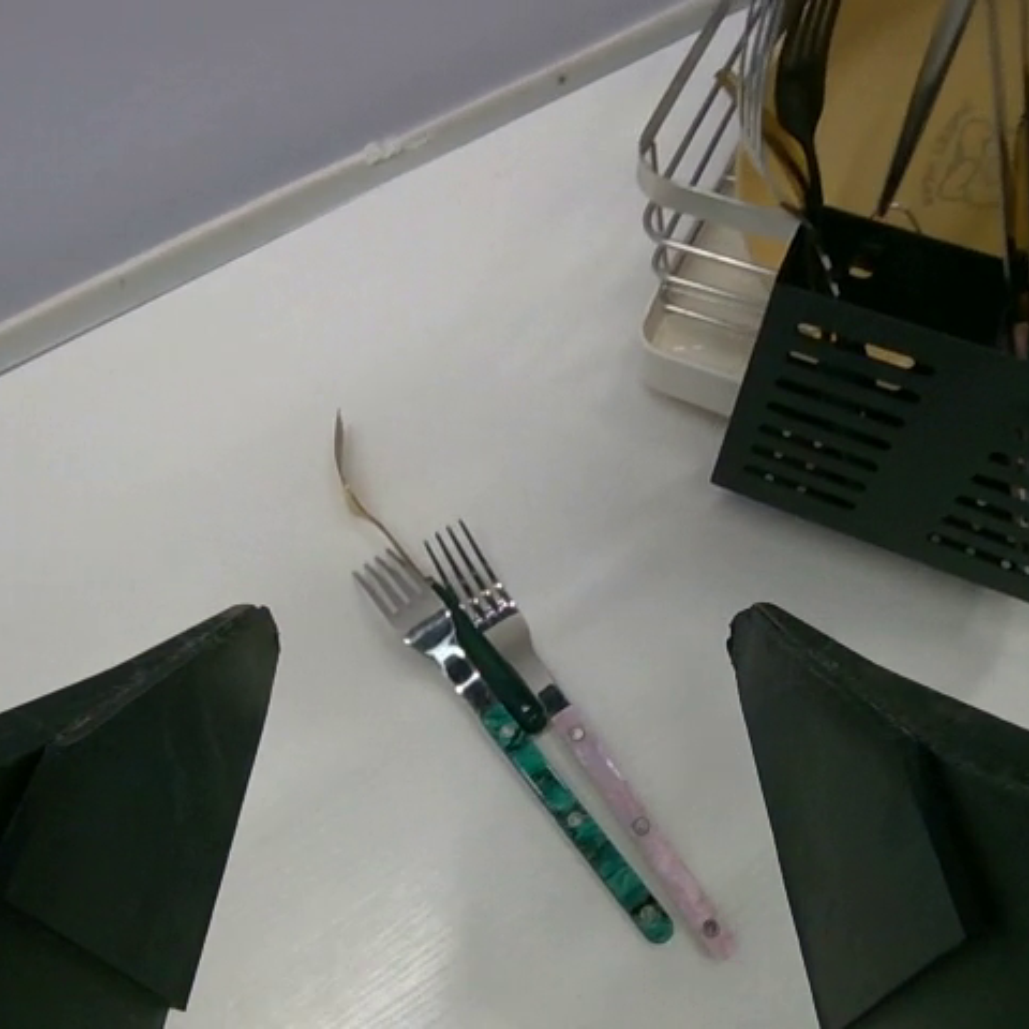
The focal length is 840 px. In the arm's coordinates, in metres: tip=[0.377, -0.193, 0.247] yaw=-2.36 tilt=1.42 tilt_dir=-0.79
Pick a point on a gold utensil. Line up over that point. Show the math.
Gold utensil: at (350, 494)
Where the gripper would land: (545, 846)
Gap right in the picture ≈ -0.095 m
Gap up in the picture ≈ 0.167 m
Picture right, in the arm's axes = (cos(yaw), sin(yaw)) = (cos(-2.36), sin(-2.36)) = (-0.710, -0.704)
Picture up, in the arm's axes = (-sin(yaw), cos(yaw)) = (0.704, -0.710)
Move = gap right × picture right + gap up × picture up = -0.095 × (-0.710, -0.704) + 0.167 × (0.704, -0.710) = (0.185, -0.052) m
New position = tip + move = (0.377, -0.193) + (0.185, -0.052) = (0.562, -0.245) m
Length of the move = √(0.185² + (-0.052)²) = 0.192 m
Lined up to begin with (within 0.02 m)? 0.192 ≥ 0.02, so no
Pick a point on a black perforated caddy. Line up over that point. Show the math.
Black perforated caddy: at (959, 440)
Where the gripper would land: (545, 846)
Gap right in the picture ≈ 0.154 m
Gap up in the picture ≈ 0.117 m
Picture right, in the arm's axes = (cos(yaw), sin(yaw)) = (cos(-2.36), sin(-2.36)) = (-0.710, -0.704)
Picture up, in the arm's axes = (-sin(yaw), cos(yaw)) = (0.704, -0.710)
Move = gap right × picture right + gap up × picture up = 0.154 × (-0.710, -0.704) + 0.117 × (0.704, -0.710) = (-0.027, -0.191) m
New position = tip + move = (0.377, -0.193) + (-0.027, -0.191) = (0.350, -0.384) m
Length of the move = √((-0.027)² + (-0.191)²) = 0.193 m
Lined up to begin with (within 0.02 m)? 0.193 ≥ 0.02, so no
